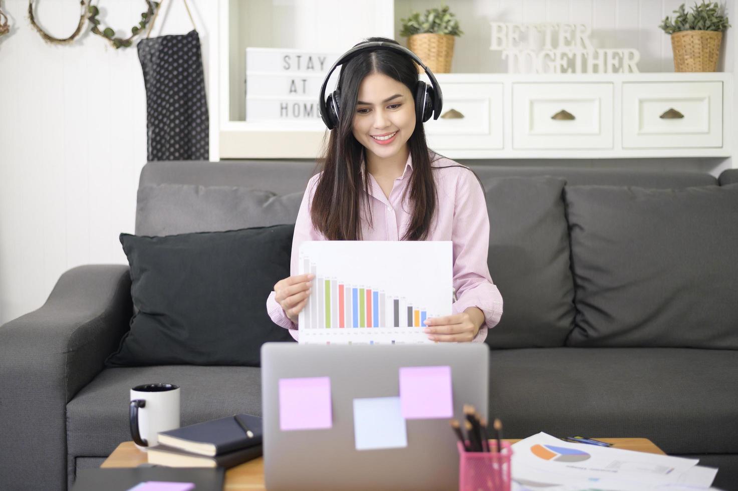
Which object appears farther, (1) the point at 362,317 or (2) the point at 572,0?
(2) the point at 572,0

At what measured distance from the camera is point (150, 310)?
5.58 ft

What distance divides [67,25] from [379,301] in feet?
6.88

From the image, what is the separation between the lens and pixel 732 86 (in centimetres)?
235

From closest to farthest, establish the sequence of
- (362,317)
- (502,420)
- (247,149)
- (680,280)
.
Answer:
1. (362,317)
2. (502,420)
3. (680,280)
4. (247,149)

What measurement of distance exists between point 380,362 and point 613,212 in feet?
4.22

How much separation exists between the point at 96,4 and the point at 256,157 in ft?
3.03

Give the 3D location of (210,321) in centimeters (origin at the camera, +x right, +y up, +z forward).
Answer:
(-39, -19, 167)

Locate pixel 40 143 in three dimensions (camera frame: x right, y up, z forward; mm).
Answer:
(-1277, 398, 2621)

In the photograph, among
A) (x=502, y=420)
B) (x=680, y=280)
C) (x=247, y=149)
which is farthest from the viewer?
(x=247, y=149)

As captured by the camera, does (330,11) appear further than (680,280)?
Yes

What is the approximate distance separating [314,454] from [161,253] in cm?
104

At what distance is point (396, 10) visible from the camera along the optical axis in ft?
8.50

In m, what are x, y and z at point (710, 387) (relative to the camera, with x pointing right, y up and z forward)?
(0.76, -0.31, 1.50)

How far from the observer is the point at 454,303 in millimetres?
1477

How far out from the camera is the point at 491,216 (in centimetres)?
188

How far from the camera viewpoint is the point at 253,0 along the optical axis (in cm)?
260

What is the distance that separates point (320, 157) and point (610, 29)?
5.26 ft

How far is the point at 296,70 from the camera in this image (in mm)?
2379

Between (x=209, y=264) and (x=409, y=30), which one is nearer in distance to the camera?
(x=209, y=264)

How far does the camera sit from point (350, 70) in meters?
1.41

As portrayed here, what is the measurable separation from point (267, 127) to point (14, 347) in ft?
3.84

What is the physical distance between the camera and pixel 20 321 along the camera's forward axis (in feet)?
5.18
